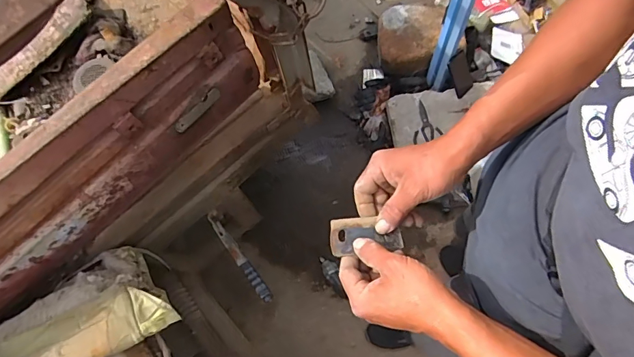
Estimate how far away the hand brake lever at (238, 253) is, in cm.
90.4
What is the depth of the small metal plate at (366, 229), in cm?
48.4
